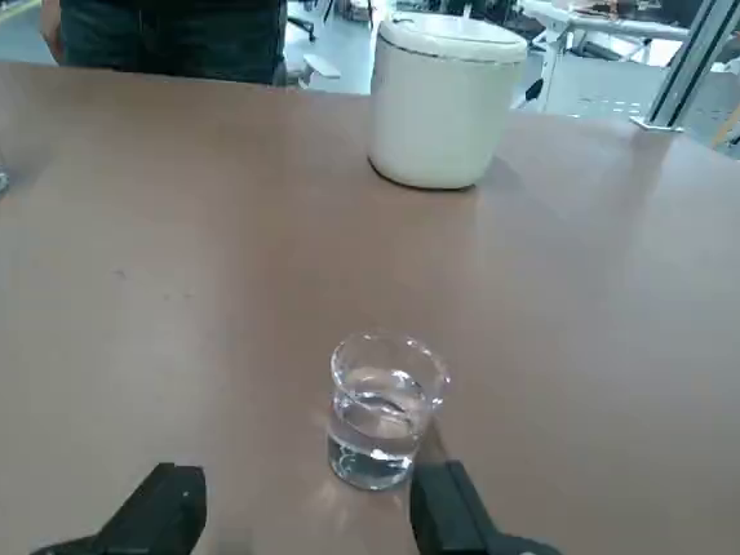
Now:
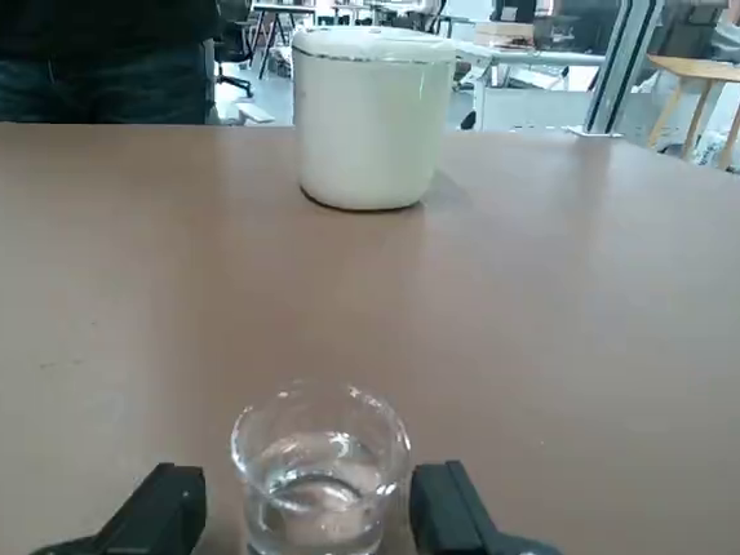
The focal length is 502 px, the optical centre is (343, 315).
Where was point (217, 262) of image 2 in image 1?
[296, 224]
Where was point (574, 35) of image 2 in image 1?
[661, 4]
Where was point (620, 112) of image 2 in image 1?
[687, 105]
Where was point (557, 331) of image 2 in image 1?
[577, 315]
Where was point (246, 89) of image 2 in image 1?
[308, 32]
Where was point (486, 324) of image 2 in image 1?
[517, 302]
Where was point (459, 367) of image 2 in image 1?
[489, 334]
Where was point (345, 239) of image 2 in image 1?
[405, 214]
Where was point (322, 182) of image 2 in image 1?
[389, 159]
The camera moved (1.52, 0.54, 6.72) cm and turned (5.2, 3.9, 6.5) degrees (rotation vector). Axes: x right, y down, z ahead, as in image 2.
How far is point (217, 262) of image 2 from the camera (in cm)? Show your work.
Match in image 1: (296, 224)
Lens distortion: small
With the camera's turn undone = (296, 224) rotated by (-5.2, -3.9, -6.5) degrees = (255, 278)
Parallax in x = 255 - 217 = 38 px
Pixels from centre = 255 - 343 = -88 px
Depth = (focal length × move right - pixels from centre × move ahead) / parallax = (502 × 1.52 - (-88) × 6.72) / 38 = (763.04 - (-591.36)) / 38 = 1354.4 / 38 = 35.6 cm
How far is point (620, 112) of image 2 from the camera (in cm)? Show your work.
Match in image 1: (687, 105)
Lens distortion: small
With the camera's turn undone = (687, 105) rotated by (-5.2, -3.9, -6.5) degrees = (607, 131)
Parallax in y = 131 - 112 = 19 px
Pixels from centre = 131 - 315 = -184 px
Depth = (focal length × move down - pixels from centre × move ahead) / parallax = (502 × 0.54 - (-184) × 6.72) / 19 = (271.08 - (-1236.48)) / 19 = 1507.56 / 19 = 79.3 cm
